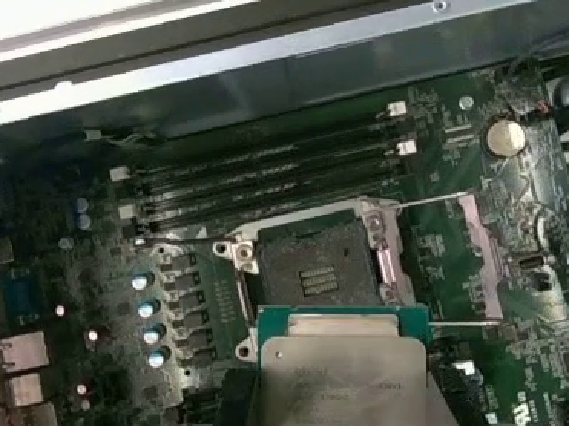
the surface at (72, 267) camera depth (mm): 335
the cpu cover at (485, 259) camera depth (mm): 315
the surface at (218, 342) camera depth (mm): 330
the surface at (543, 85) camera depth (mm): 320
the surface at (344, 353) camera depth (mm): 160
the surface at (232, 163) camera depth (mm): 328
